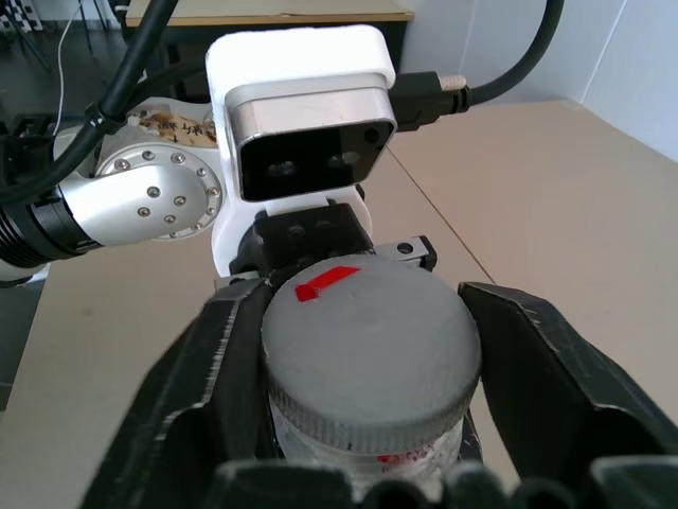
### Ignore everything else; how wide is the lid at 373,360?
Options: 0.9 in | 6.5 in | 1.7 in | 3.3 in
1.7 in

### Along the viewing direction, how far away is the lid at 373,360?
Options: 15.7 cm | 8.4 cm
8.4 cm

